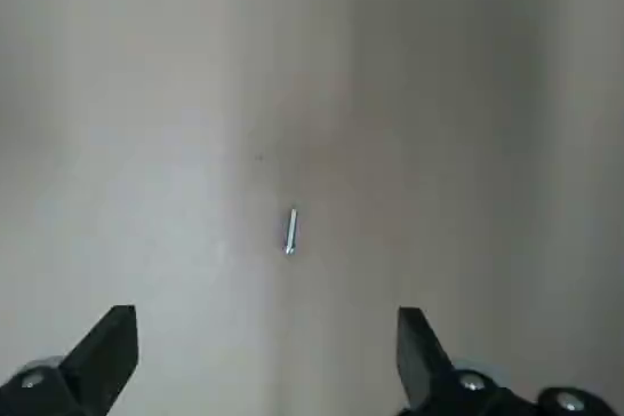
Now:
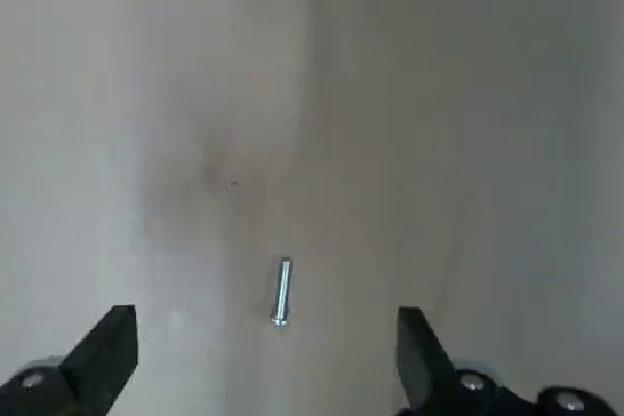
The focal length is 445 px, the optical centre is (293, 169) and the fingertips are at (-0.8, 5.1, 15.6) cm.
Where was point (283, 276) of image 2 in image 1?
[292, 220]
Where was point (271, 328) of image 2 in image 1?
[283, 257]
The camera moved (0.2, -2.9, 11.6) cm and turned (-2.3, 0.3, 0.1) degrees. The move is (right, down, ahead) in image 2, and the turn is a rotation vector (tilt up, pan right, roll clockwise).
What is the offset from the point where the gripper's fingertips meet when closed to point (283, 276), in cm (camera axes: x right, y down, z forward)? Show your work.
Same point in image 1: (292, 220)
Lens distortion: small
Corrected for the turn = (292, 220) rotated by (2.3, -0.3, -0.1) degrees = (290, 202)
Parallax in y = 202 - 276 = -74 px
Pixels from centre = 202 - 169 = 33 px
Depth = (focal length · move down - pixels from centre · move ahead) / parallax = (445 · (-2.9) - 33 · 11.6) / (-74) = (-1290.5 - 382.8) / (-74) = -1673.3 / (-74) = 22.6 cm
Right of the camera = (x - centre x) · depth / focal length = (283 - 293) · 22.6 / 445 = -0.5 cm
Down from the camera = (y - centre y) · depth / focal length = (276 - 169) · 22.6 / 445 = 5.4 cm
From the fingertips = (right, down, depth) - fingertips = (-0.5, 5.4, 22.6) - (-0.8, 5.1, 15.6) = (0.3, 0.3, 7.0) cm
Between the fingers? no
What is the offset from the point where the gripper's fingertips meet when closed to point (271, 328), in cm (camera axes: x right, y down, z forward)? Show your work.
Same point in image 1: (283, 257)
Lens distortion: small
Corrected for the turn = (283, 257) rotated by (2.3, -0.3, -0.1) degrees = (281, 239)
Parallax in y = 239 - 328 = -89 px
Pixels from centre = 239 - 169 = 70 px
Depth = (focal length · move down - pixels from centre · move ahead) / parallax = (445 · (-2.9) - 70 · 11.6) / (-89) = (-1290.5 - 812) / (-89) = -2102.5 / (-89) = 23.6 cm
Right of the camera = (x - centre x) · depth / focal length = (271 - 293) · 23.6 / 445 = -1.2 cm
Down from the camera = (y - centre y) · depth / focal length = (328 - 169) · 23.6 / 445 = 8.4 cm
From the fingertips = (right, down, depth) - fingertips = (-1.2, 8.4, 23.6) - (-0.8, 5.1, 15.6) = (-0.4, 3.3, 8.0) cm
Between the fingers? no
